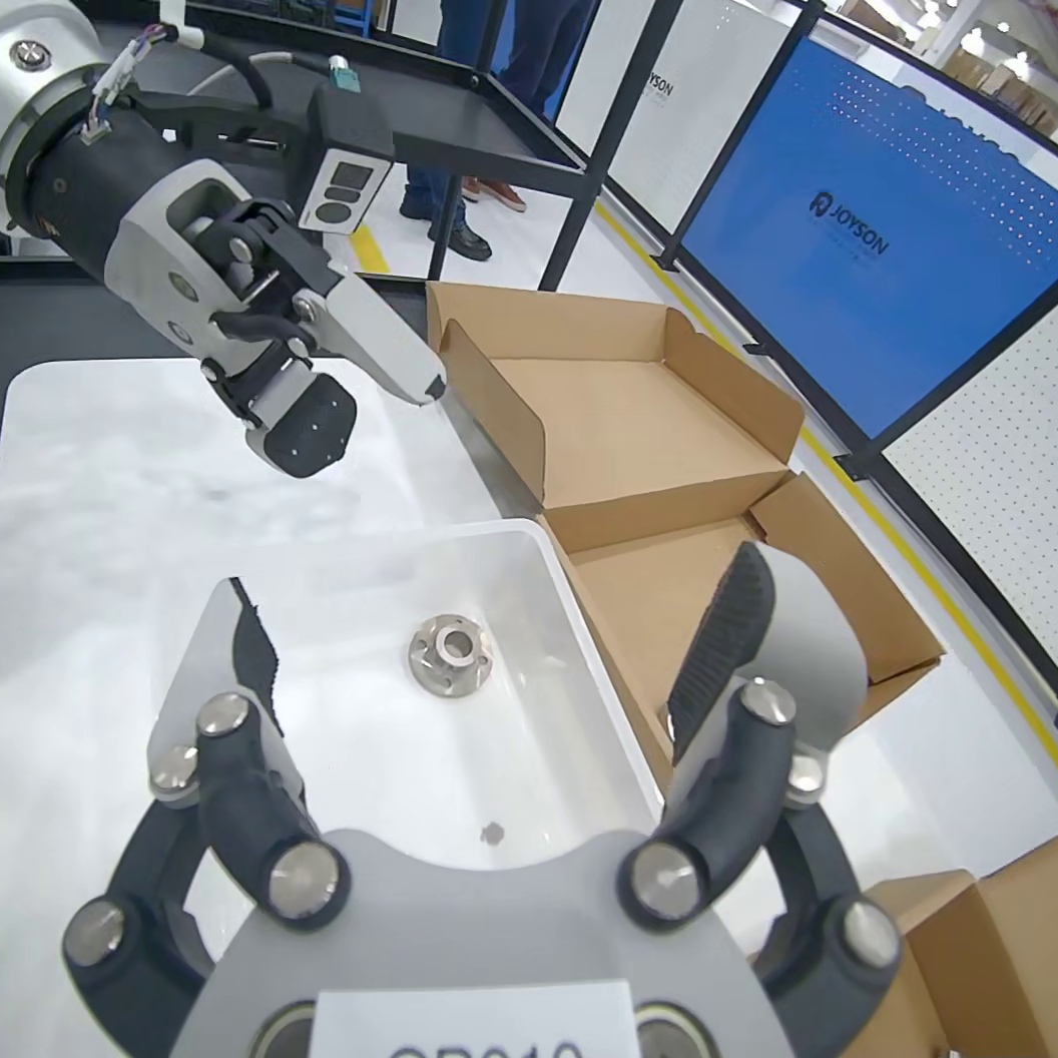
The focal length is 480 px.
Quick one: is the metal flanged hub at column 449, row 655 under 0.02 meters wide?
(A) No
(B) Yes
A
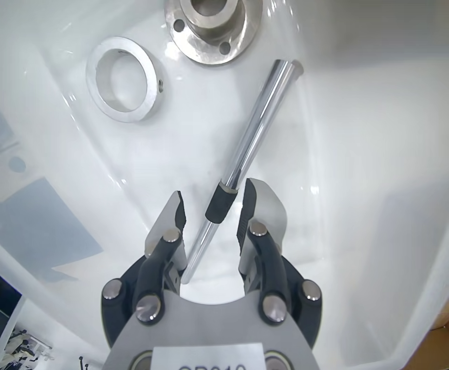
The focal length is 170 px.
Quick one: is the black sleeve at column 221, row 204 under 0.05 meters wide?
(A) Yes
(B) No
A
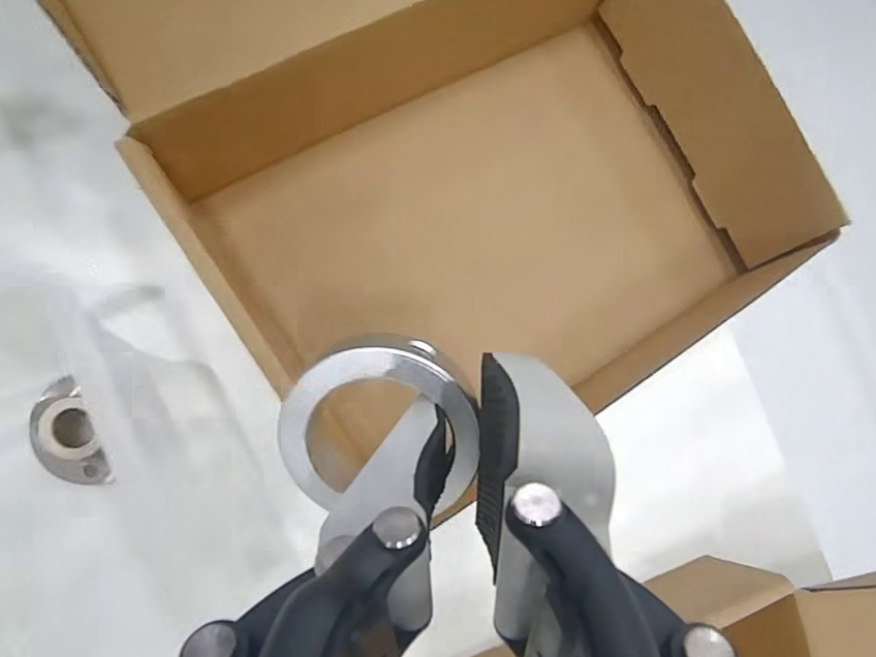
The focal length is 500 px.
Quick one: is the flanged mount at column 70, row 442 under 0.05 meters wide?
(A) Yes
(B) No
A
